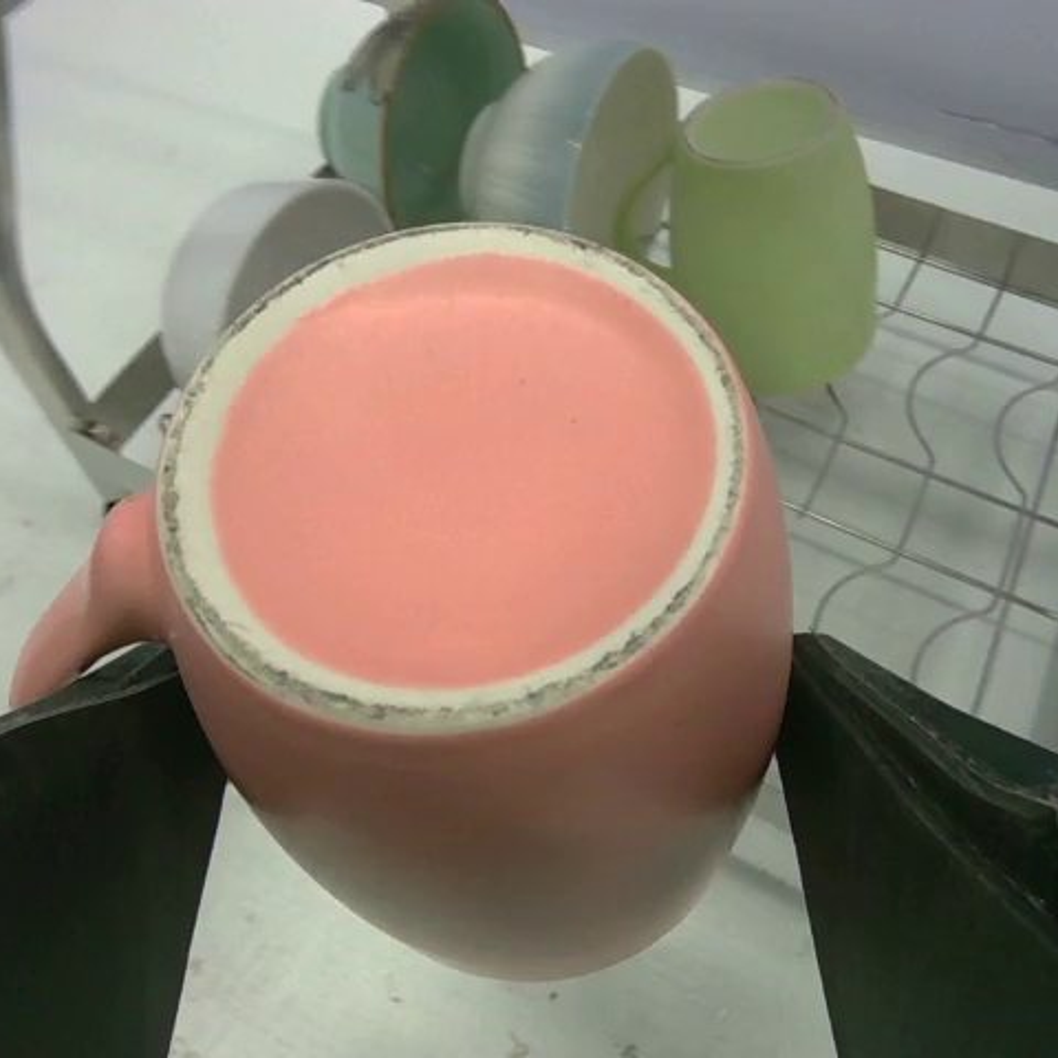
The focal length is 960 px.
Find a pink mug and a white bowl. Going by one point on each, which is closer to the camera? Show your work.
Pink mug: pixel (448, 556), depth ~ 8.5 cm
White bowl: pixel (272, 225), depth ~ 33.0 cm
Comparison: 8.5 < 33.0
Closer: pink mug
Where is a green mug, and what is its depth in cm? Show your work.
Location: (772, 265)
Edge pixels: (685, 122), (872, 334)
Size in the image = sqrt((872 - 685)**2 + (334 - 122)**2) = 283 px
True size ~ 11.3 cm
Depth = focal length * true size / size in the image = 960 * 11.3 / 283 = 38.3 cm
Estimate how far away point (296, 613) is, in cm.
8.2
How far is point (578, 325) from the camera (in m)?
0.098
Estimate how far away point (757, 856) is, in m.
0.349
